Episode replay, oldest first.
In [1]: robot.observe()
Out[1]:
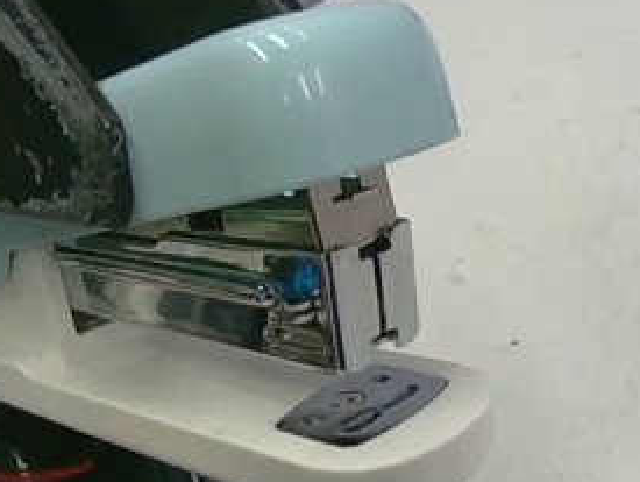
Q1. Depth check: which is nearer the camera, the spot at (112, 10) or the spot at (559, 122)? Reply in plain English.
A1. It looks like the spot at (112, 10) is nearer.

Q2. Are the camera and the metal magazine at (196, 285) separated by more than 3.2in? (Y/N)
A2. Y.

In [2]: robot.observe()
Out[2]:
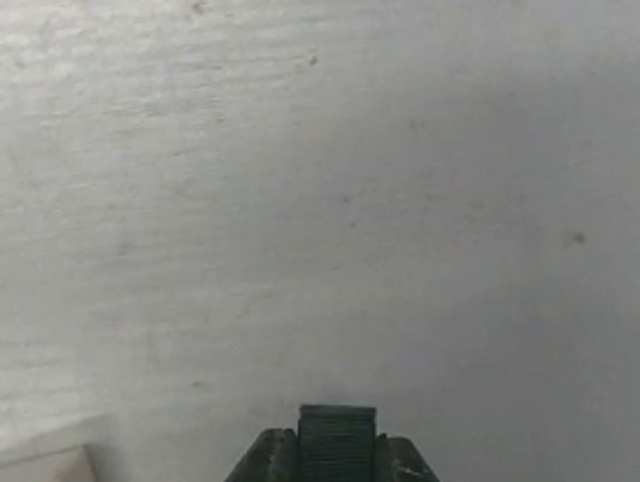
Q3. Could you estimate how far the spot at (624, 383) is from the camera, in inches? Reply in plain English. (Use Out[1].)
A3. It's about 16.6in away.

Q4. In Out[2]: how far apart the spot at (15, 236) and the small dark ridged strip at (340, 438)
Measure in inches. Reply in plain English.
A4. Best guess: 2.5in.

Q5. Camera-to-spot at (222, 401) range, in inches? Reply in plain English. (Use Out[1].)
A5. Estimated at 4.6in.

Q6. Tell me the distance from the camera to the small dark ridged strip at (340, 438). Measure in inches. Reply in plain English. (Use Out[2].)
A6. About 5.9in.

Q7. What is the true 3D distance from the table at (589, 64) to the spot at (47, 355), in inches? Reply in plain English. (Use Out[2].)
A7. Around 4.0in, point to point.

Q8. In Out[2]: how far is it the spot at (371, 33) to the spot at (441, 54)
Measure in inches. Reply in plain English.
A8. About 0.5in apart.

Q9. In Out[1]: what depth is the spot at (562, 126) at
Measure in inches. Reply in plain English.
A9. 21.1in or so.

